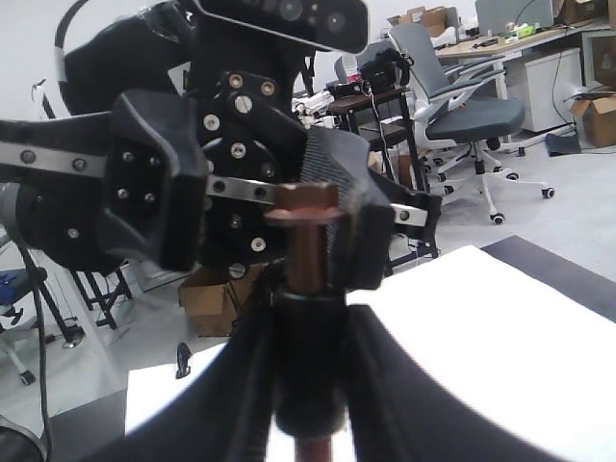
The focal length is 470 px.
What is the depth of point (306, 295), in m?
0.104
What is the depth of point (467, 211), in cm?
268.8
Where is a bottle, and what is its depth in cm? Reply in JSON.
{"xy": [349, 62], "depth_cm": 230.4}
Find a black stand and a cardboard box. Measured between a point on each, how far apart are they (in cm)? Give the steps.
Black stand: at (106, 300), depth ≈ 262.8 cm
Cardboard box: at (208, 293), depth ≈ 206.3 cm
Difference across the image ≈ 69.5 cm
Depth difference = 262.8 - 206.3 = 56.5 cm
Total distance = sqrt(difference across the image^2 + depth difference^2) = sqrt(69.5^2 + 56.5^2) = 89.6 cm
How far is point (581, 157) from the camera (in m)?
2.961
